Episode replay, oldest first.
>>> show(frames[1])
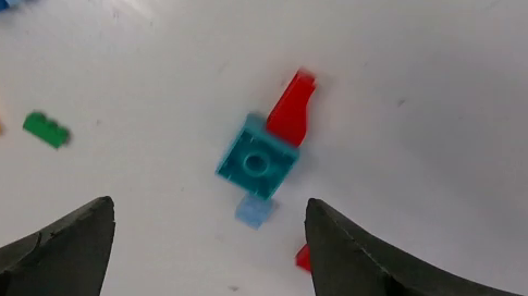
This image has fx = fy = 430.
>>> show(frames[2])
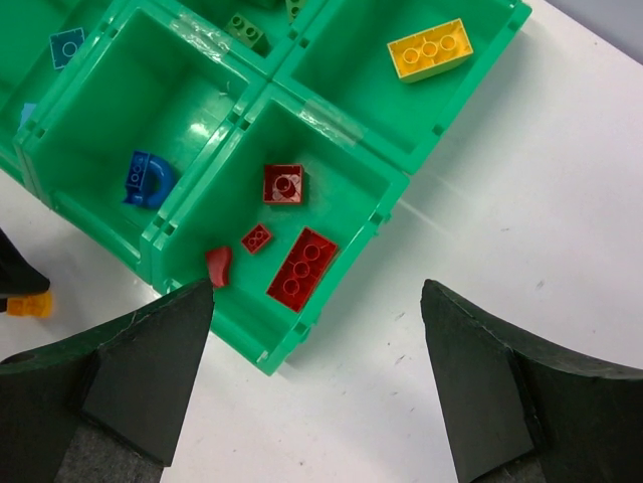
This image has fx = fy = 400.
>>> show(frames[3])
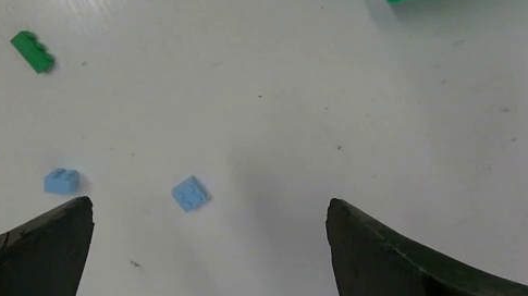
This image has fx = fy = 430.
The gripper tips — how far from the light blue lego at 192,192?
Approximately 12.0 cm
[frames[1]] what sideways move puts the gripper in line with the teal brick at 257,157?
2.2 cm to the right
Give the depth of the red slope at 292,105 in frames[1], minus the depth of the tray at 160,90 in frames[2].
-14.4 cm
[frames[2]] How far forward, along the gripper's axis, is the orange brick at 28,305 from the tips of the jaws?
Approximately 9.3 cm
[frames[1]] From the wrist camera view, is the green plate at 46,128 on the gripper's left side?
Yep
